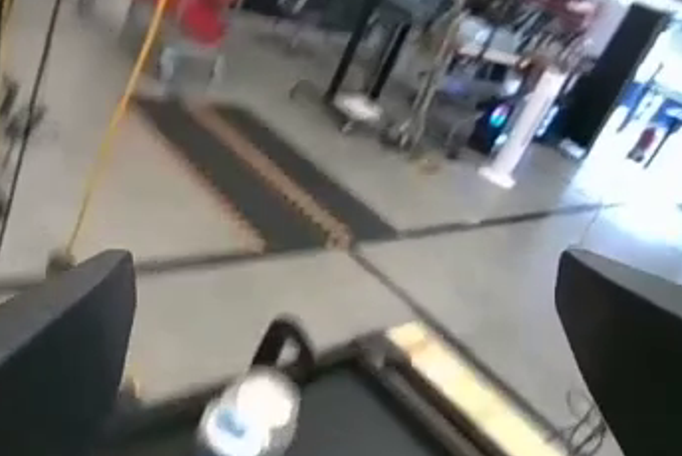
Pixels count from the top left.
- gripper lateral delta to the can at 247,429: Left by 4 centimetres.
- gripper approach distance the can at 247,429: 28 centimetres.
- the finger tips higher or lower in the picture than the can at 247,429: Higher.
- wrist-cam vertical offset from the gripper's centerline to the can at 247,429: Down by 28 centimetres.
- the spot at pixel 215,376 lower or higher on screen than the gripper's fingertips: Lower.
